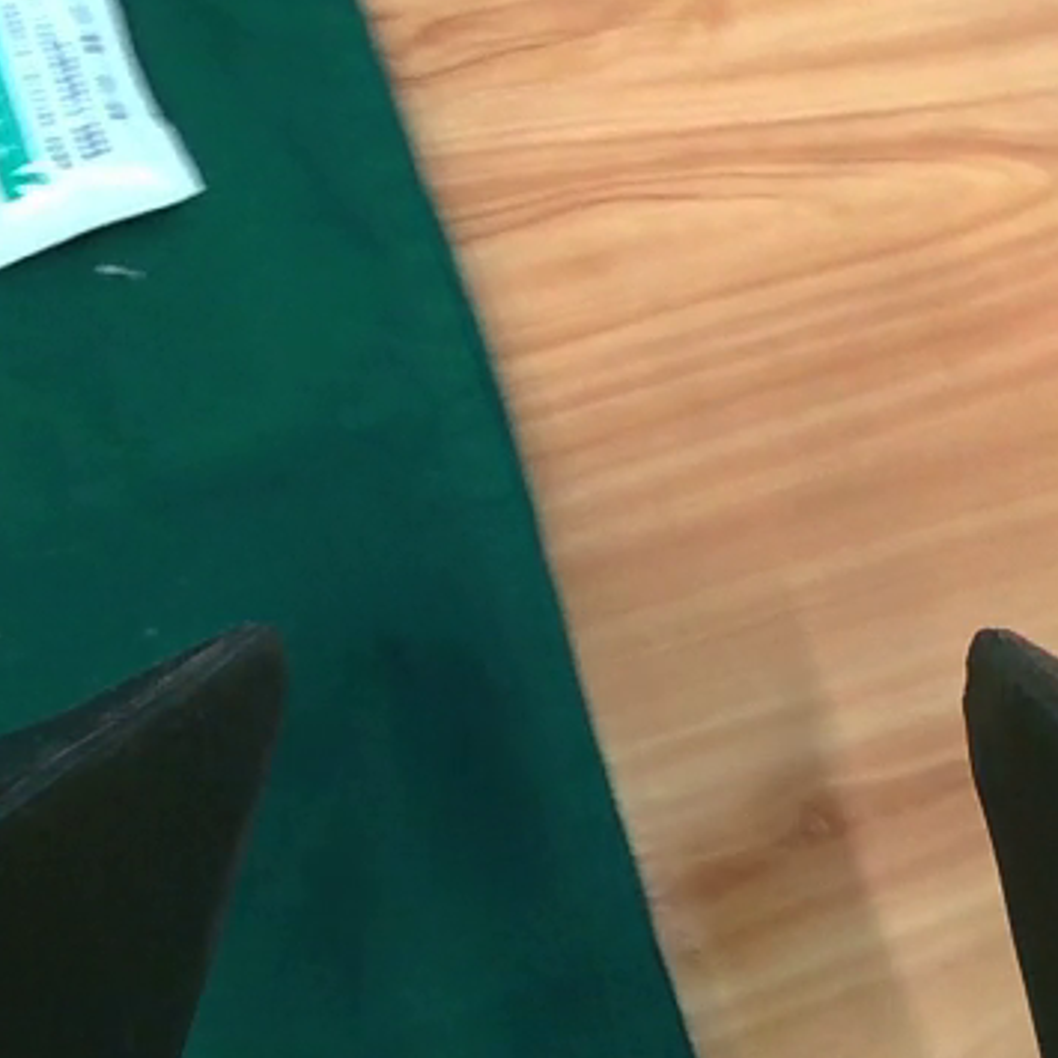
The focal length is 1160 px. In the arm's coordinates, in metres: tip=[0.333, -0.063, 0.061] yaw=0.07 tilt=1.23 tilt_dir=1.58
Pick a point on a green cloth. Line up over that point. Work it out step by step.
Green cloth: pixel (4, 490)
Going straight down, the gripper lands at: (584, 723)
Offset right in the picture ~ -0.096 m
Offset up in the picture ~ 0.035 m
Picture right, in the arm's axes = (cos(yaw), sin(yaw)) = (cos(0.07), sin(0.07)) = (0.998, 0.070)
Picture up, in the arm's axes = (-sin(yaw), cos(yaw)) = (-0.070, 0.998)
Move = offset right * picture right + offset up * picture up = -0.096 * (0.998, 0.070) + 0.035 * (-0.070, 0.998) = (-0.098, 0.028) m
Goal = tip + move = (0.333, -0.063) + (-0.098, 0.028) = (0.235, -0.035) m
Distance to move = sqrt((-0.098)**2 + 0.028**2) = 0.102 m
Already lined up (within 0.02 m)? 0.102 >= 0.02, so no
